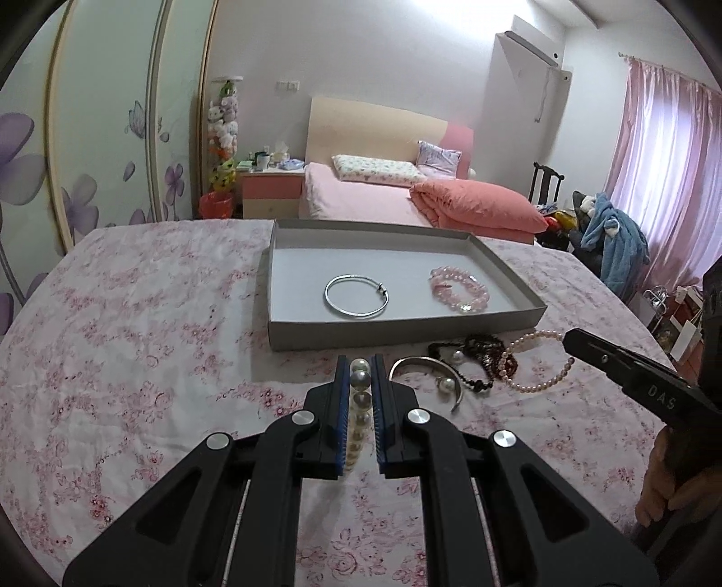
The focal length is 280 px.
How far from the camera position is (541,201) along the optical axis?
2.245 m

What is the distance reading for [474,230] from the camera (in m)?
1.309

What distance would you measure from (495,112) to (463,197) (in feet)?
5.710

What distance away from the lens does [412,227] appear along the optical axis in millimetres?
422

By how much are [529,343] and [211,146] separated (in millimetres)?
2190

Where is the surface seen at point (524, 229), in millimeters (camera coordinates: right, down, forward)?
(917, -356, 1331)

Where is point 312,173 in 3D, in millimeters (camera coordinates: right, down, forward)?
(-335, -845, 1820)

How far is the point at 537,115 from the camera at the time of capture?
2.126 metres

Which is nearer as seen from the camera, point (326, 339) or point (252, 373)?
point (252, 373)

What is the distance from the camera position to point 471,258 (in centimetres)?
44.1

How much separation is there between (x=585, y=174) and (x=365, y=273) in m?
2.988

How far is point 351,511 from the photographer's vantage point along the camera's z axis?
13.3 cm

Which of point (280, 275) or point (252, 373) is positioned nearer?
point (252, 373)

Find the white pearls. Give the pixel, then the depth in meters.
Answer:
(359, 407), 0.117 meters

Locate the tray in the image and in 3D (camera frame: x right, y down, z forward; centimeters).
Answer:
(406, 332), at (4.2, 3.5, 24.9)

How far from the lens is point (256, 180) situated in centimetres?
175.5

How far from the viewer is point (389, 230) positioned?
416 millimetres

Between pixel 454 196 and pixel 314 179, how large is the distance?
0.946m

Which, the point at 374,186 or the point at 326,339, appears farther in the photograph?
the point at 374,186
